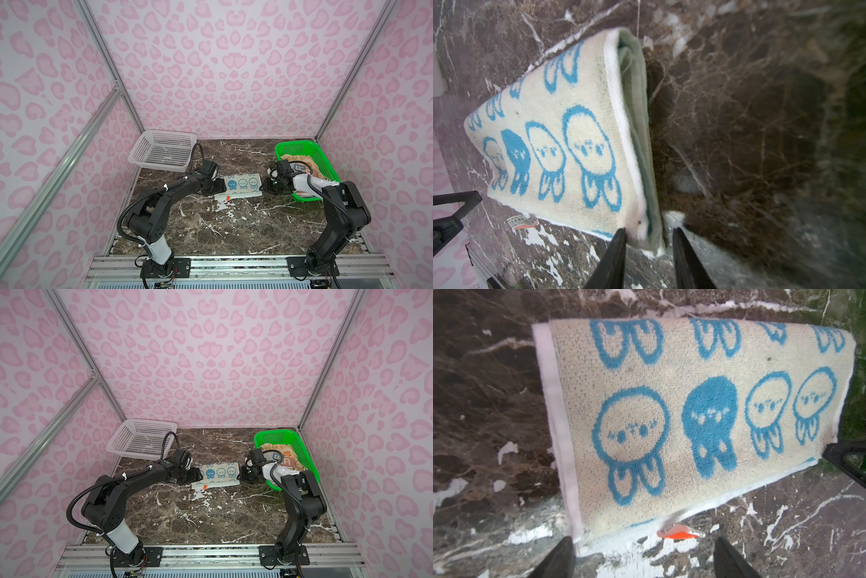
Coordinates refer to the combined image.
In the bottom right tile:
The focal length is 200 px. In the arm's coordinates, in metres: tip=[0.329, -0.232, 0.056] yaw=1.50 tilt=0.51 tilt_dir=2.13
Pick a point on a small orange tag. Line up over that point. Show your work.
Small orange tag: at (678, 532)
Where the gripper would land: (621, 518)
Error right in the image ≈ 0.050 m
Error up in the image ≈ -0.030 m
Image right, in the arm's axes = (cos(yaw), sin(yaw)) = (cos(1.50), sin(1.50)) = (0.071, 0.997)
Image up, in the arm's axes = (-sin(yaw), cos(yaw)) = (-0.997, 0.071)
Move = error right * image right + error up * image up = 0.050 * (0.071, 0.997) + (-0.030) * (-0.997, 0.071) = (0.033, 0.048) m
New position = tip + move = (0.329, -0.232) + (0.033, 0.048) = (0.362, -0.184) m
Distance to move = sqrt(0.033^2 + 0.048^2) = 0.058 m
Lined up already (within 0.02 m)? 0.058 >= 0.02, so no
